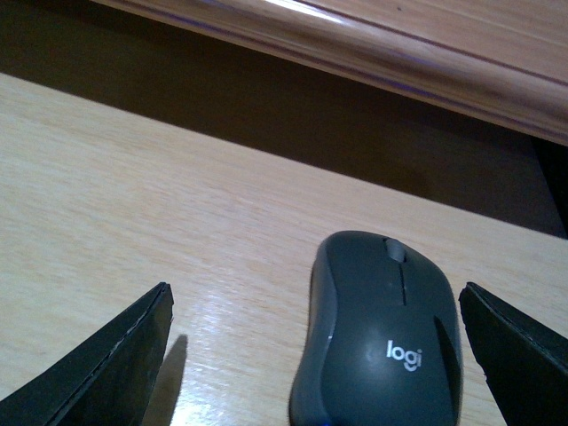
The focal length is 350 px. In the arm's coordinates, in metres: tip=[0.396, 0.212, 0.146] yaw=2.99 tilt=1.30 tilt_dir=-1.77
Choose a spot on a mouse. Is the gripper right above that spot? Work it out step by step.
Mouse: at (381, 346)
Where the gripper would land: (282, 359)
Gap right in the image ≈ 0.023 m
Gap up in the image ≈ -0.008 m (as if seen from straight overhead; perspective puts the point's pixel above the landing spot)
Image right, in the arm's axes = (cos(yaw), sin(yaw)) = (cos(2.99), sin(2.99)) = (-0.989, 0.151)
Image up, in the arm's axes = (-sin(yaw), cos(yaw)) = (-0.151, -0.989)
Move = gap right * image right + gap up * image up = 0.023 * (-0.989, 0.151) + (-0.008) * (-0.151, -0.989) = (-0.022, 0.011) m
New position = tip + move = (0.396, 0.212) + (-0.022, 0.011) = (0.374, 0.223) m
Length of the move = sqrt((-0.022)^2 + 0.011^2) = 0.025 m
Lined up (within 0.02 m)? 0.025 >= 0.02, so no
